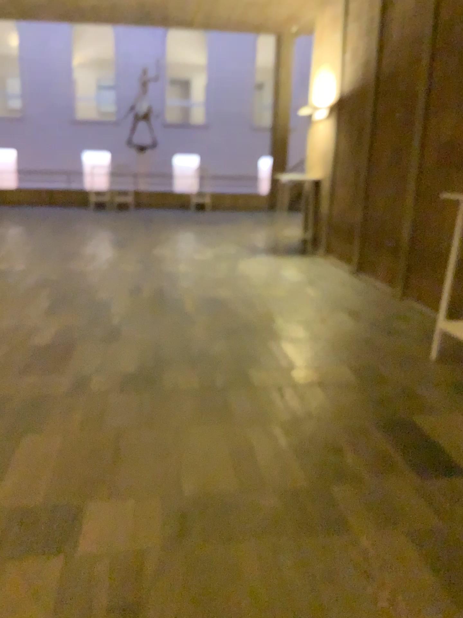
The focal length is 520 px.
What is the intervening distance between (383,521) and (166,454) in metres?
1.01

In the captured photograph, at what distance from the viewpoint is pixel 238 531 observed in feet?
6.54

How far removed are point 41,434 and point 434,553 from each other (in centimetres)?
185

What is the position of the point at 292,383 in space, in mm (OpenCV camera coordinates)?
(391, 521, 3350)

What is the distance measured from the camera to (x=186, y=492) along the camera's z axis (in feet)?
7.24

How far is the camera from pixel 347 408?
3.04 metres

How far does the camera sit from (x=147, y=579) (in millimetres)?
1746

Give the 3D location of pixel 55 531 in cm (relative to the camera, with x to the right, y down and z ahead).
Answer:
(-65, 85, 196)

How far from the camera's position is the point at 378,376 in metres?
3.51

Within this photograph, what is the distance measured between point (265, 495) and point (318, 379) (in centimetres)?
133

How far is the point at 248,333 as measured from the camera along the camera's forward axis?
4344 mm

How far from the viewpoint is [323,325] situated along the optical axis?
15.1ft

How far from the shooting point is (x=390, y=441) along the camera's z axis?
2682 mm

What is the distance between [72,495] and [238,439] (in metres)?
0.85

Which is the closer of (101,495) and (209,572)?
(209,572)

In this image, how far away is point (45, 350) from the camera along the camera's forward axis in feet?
12.5

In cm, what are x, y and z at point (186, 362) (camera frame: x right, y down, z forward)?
(-31, 42, 367)

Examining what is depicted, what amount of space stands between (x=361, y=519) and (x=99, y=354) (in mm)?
2261

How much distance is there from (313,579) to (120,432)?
4.17ft
